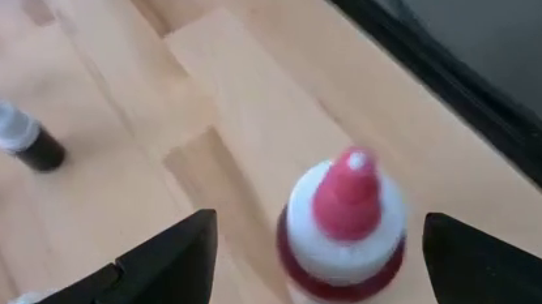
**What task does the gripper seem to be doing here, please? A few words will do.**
Reaching to grasp a bottle-like item

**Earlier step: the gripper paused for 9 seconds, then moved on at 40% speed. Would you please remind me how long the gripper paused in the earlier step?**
9 seconds

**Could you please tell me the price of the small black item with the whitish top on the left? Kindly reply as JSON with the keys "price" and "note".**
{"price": null, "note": "The price can't be told from the photo."}

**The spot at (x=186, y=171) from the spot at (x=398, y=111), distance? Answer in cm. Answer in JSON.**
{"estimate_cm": 11.6}

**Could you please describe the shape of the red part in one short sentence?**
It is roughly a cone with a rounded tip.

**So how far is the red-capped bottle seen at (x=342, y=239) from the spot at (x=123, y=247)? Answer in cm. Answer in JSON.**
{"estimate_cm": 14.3}

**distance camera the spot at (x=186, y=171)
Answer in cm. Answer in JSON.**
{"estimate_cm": 21.8}

